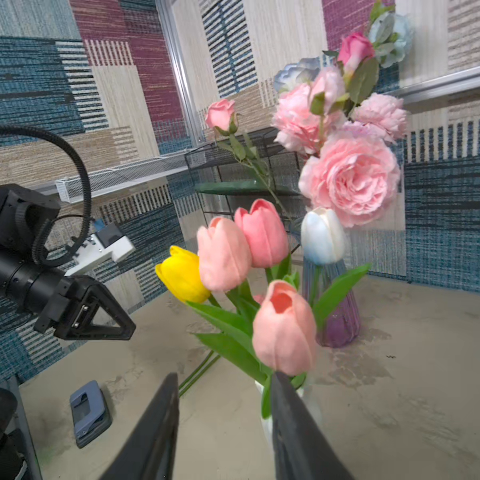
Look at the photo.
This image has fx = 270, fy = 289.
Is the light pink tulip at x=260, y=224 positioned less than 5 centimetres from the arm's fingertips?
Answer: No
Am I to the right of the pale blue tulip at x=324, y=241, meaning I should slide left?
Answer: No
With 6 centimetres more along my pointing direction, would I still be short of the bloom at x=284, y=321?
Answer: No
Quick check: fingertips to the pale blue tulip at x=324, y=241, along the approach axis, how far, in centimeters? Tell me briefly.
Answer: 12.2 centimetres or so.
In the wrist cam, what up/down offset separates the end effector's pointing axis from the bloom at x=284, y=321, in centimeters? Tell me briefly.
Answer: It's 0.1 centimetres up.
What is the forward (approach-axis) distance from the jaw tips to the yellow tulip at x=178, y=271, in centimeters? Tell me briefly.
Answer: Roughly 10.0 centimetres ahead of the tips.
